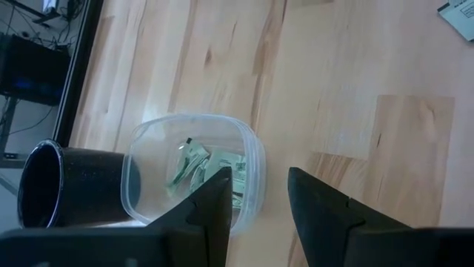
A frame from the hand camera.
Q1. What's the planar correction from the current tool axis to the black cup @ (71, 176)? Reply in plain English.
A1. To line the gripper up with the black cup @ (71, 176) in its own frame, it should move 0.170 m left and 0.058 m down.

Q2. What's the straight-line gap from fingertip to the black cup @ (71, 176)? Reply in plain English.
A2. The straight-line distance between the gripper tips and the black cup @ (71, 176) is 0.206 m.

